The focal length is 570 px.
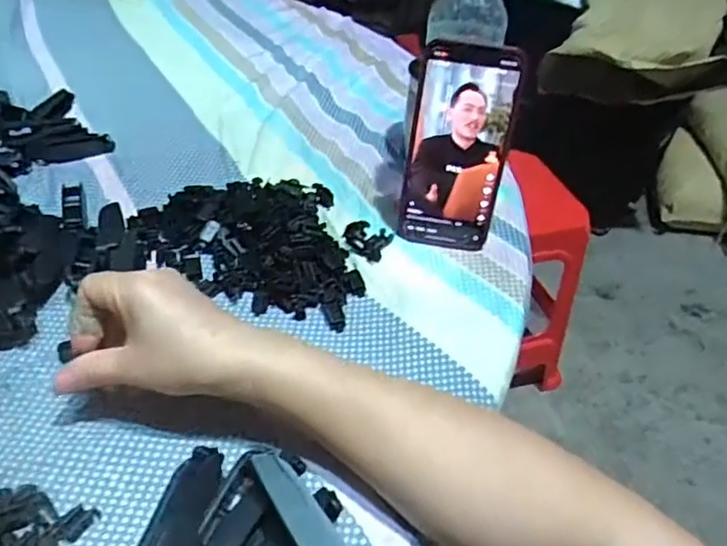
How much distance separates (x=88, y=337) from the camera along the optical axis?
1.077ft

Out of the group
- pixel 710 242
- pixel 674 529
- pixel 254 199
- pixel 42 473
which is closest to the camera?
pixel 674 529

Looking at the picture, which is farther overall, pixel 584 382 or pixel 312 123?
pixel 584 382

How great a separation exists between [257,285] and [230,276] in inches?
0.93

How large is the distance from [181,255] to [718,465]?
4.155 ft

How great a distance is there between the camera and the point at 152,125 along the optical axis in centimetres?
61.0

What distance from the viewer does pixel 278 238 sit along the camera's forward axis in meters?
0.46

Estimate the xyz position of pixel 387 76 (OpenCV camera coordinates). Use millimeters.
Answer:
(30, -248, 729)

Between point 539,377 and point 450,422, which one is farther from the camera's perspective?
point 539,377

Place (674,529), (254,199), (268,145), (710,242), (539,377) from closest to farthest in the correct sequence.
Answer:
(674,529) → (254,199) → (268,145) → (539,377) → (710,242)

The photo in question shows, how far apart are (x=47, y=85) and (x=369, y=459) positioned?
60.9 cm

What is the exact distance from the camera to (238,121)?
62.0 centimetres

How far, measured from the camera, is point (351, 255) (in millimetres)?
471

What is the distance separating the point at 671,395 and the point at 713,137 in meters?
0.97

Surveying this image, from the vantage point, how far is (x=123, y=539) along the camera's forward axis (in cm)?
30.0

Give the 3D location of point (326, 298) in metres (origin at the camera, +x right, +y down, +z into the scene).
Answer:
(-0.027, 0.019, 0.427)

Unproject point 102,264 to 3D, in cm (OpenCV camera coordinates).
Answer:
(-19.5, -0.6, 43.0)

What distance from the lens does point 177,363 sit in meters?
0.31

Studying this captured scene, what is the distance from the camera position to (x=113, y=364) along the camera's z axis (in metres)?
0.31

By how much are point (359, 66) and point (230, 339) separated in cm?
53.8

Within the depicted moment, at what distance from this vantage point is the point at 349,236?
483mm

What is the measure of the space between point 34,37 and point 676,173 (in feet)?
6.40

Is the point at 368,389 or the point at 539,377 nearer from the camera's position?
the point at 368,389
